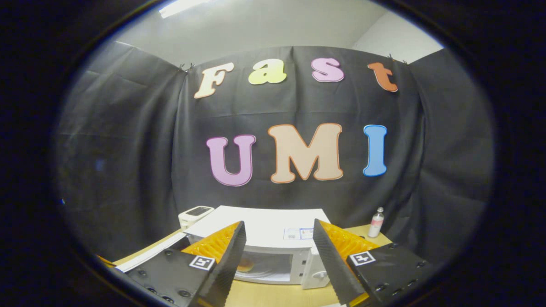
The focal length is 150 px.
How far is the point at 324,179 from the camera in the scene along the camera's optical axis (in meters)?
0.693

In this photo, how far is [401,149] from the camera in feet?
2.031

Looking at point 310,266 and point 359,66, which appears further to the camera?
point 359,66

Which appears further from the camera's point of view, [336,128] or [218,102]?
[218,102]

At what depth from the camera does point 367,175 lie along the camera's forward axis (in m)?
0.662

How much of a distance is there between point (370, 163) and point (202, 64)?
1.381 metres

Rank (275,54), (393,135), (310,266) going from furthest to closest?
(275,54)
(393,135)
(310,266)

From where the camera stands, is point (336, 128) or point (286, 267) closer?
point (286, 267)

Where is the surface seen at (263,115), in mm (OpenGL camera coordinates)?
(-51, 229, -746)

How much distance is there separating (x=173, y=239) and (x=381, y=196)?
3.234 feet

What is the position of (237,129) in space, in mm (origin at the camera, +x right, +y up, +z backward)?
(-190, 149, -767)

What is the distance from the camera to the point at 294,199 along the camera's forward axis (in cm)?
71.6

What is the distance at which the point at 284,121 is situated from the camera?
2.381 feet

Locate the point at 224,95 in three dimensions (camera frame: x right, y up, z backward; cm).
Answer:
(-29.6, 39.7, -79.2)

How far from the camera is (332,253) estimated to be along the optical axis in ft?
0.243

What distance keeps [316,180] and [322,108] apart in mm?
422

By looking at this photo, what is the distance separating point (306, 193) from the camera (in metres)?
0.706

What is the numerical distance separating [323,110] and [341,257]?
74.2 cm

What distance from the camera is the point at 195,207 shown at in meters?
0.789

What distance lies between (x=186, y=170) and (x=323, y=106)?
0.905 meters

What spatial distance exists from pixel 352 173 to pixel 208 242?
74.5 cm

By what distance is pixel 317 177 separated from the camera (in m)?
0.698

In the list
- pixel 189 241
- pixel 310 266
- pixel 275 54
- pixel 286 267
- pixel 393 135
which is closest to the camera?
pixel 310 266
